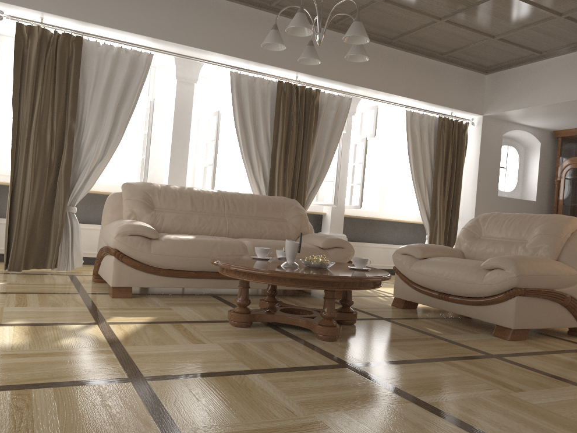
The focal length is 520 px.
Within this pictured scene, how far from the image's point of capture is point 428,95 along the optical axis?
656 cm

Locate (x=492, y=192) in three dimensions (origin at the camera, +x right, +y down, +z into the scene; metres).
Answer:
(2.82, -0.34, 7.15)

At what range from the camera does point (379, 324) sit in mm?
3601

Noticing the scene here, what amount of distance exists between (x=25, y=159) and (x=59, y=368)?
122 inches

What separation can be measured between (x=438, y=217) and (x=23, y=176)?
4.84 metres

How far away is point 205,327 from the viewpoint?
3.06 meters

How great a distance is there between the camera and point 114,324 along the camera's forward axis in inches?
115

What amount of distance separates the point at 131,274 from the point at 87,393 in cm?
201

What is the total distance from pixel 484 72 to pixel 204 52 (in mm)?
3854

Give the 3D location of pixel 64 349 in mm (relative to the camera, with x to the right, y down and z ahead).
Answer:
(-1019, 606, 2344)

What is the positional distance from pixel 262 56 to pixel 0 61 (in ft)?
8.80

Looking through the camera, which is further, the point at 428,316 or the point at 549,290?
the point at 428,316

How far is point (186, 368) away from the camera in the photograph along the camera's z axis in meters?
2.24

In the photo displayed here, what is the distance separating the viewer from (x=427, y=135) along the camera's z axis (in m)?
6.78

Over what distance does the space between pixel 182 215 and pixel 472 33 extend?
375cm

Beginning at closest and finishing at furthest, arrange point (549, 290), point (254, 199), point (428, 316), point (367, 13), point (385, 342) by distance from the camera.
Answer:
1. point (385, 342)
2. point (549, 290)
3. point (428, 316)
4. point (254, 199)
5. point (367, 13)

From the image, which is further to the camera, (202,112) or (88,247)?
(202,112)

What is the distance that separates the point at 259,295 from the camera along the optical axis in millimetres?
4445

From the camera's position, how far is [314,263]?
10.4ft

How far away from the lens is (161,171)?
593 centimetres

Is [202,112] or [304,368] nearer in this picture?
[304,368]

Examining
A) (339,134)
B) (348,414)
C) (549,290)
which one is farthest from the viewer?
(339,134)

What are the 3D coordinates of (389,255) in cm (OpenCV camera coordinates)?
(144, 56, 736)
